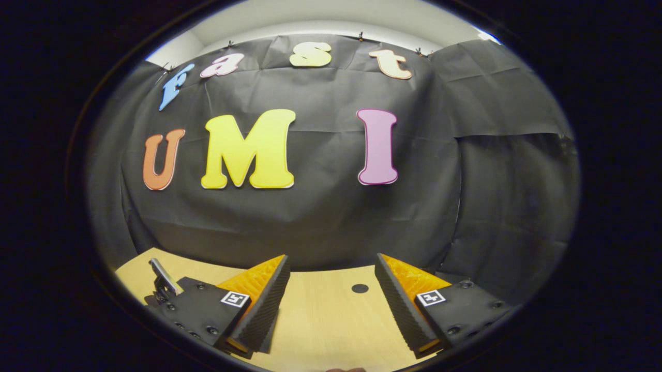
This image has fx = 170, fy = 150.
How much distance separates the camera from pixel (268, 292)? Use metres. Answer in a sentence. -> The distance from the camera to pixel (268, 292) is 0.073 metres.
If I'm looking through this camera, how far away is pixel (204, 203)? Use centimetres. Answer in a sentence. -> Looking through the camera, pixel (204, 203) is about 51.6 centimetres away.
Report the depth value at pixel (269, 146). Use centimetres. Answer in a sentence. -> Along the camera's viewing axis, pixel (269, 146) is 54.5 centimetres out.
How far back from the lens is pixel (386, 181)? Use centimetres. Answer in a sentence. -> The range from the camera to pixel (386, 181) is 62.6 centimetres.
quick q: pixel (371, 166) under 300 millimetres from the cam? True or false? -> false
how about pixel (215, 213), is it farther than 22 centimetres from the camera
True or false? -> true
